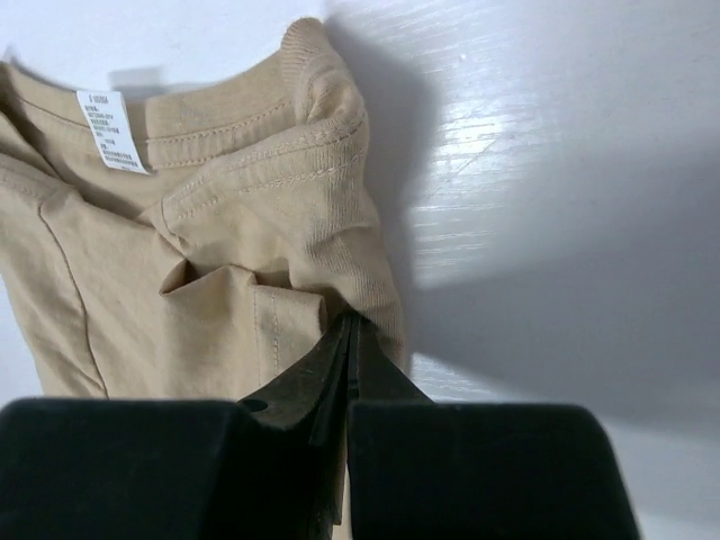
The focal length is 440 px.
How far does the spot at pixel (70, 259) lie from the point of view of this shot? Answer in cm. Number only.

20.8

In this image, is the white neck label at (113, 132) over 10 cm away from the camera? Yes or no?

yes

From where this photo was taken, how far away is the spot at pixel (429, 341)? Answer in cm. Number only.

13.9

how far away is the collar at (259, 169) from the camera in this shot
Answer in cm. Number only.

13.3

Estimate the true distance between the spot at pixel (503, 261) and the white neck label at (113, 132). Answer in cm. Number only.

14.9

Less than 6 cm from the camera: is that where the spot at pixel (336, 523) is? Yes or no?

no

